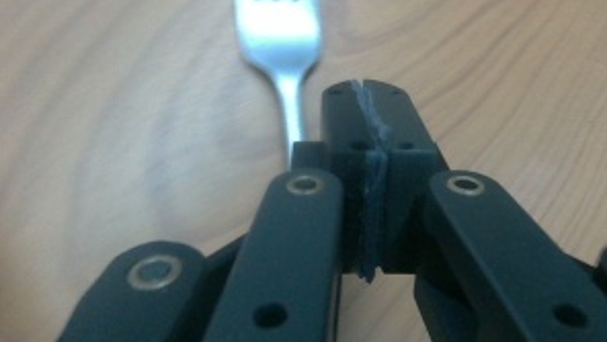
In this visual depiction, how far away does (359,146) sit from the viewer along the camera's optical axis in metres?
0.088

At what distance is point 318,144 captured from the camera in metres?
0.095

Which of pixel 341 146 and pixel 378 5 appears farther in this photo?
pixel 378 5

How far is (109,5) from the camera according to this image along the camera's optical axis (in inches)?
5.01

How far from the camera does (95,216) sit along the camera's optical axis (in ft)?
0.382

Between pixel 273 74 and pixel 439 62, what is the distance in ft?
0.179

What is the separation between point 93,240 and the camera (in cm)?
11.5

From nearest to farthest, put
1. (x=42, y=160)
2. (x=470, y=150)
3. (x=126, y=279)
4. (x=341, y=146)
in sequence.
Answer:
(x=126, y=279) → (x=341, y=146) → (x=42, y=160) → (x=470, y=150)

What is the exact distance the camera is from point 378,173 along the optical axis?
8.5 cm

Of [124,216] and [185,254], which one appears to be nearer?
[185,254]

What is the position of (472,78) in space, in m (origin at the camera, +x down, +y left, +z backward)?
(-0.030, -0.056, -0.142)

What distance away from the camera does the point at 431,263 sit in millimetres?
83

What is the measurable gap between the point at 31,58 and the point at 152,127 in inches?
1.43

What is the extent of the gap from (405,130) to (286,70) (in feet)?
0.174

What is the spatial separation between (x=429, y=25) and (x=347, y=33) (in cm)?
2.9

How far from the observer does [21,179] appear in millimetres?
115

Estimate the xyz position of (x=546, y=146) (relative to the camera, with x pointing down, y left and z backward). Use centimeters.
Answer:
(-0.8, -8.1, -14.2)

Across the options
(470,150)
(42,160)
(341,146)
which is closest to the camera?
(341,146)

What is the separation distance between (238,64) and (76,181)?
2.09 inches

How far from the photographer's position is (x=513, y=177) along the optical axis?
138 mm

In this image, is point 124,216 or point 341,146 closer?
point 341,146

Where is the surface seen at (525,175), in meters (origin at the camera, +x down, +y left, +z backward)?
(0.001, -0.072, -0.139)
